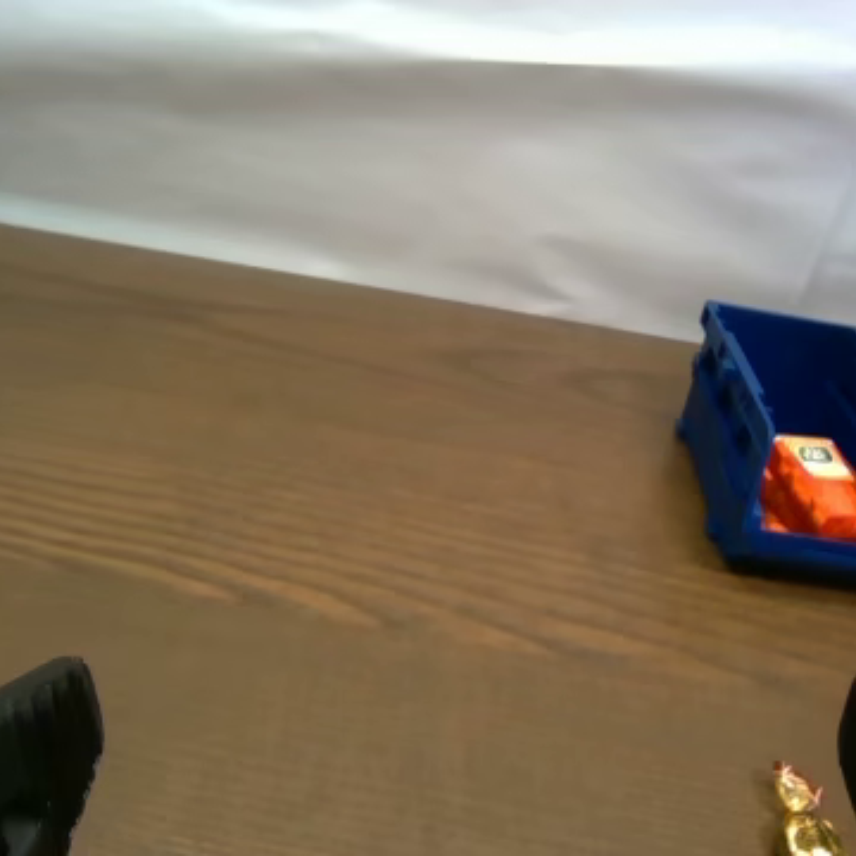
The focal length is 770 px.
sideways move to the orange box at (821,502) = Right 16 cm.
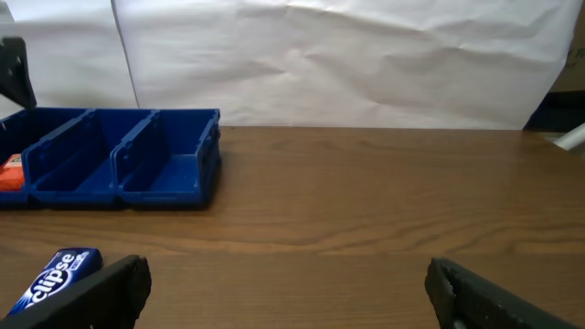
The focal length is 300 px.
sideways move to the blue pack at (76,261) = Left 20 cm.
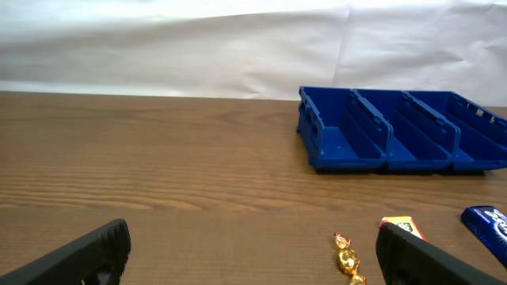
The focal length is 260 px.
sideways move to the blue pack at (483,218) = Right 26 cm.
